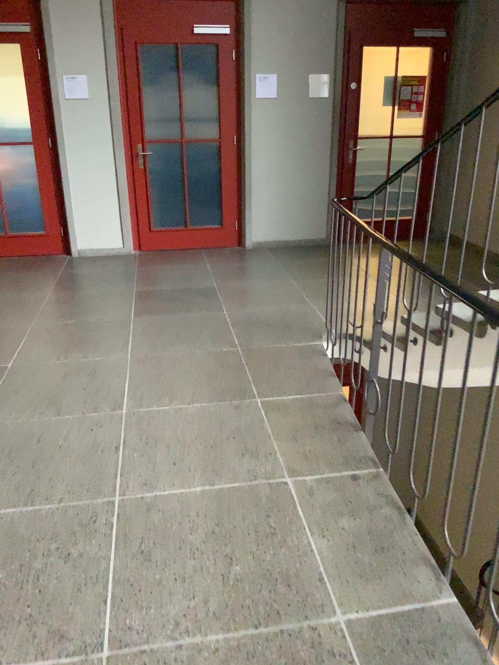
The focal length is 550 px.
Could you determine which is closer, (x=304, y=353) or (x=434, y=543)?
(x=434, y=543)

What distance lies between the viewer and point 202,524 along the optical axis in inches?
79.8

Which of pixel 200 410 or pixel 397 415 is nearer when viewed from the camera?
pixel 397 415

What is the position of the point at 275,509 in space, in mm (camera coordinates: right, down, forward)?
(103, 703, 2111)

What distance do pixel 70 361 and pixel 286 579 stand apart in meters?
2.04

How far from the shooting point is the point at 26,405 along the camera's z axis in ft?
9.30

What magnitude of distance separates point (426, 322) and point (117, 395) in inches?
66.2

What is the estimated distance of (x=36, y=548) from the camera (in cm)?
191

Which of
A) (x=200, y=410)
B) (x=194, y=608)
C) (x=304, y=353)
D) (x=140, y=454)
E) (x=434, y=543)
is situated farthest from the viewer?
(x=304, y=353)

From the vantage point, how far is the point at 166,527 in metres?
2.01

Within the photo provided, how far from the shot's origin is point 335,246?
3.16 metres

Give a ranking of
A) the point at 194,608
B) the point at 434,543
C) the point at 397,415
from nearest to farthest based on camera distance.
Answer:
the point at 194,608, the point at 434,543, the point at 397,415

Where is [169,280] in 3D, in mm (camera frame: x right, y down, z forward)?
(-702, -395, 4879)

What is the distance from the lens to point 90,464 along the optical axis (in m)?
2.36

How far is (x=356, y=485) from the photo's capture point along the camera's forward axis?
2234 mm

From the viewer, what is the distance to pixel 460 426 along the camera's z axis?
1.67 meters

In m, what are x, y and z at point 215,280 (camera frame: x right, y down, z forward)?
(-0.29, -0.40, 4.89)

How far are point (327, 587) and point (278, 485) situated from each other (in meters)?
0.53

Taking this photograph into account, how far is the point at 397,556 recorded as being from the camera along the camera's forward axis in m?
1.88

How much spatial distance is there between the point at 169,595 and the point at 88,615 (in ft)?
0.80

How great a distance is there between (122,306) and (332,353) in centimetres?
180

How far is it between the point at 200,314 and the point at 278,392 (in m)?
1.30

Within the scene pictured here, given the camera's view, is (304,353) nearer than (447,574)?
No
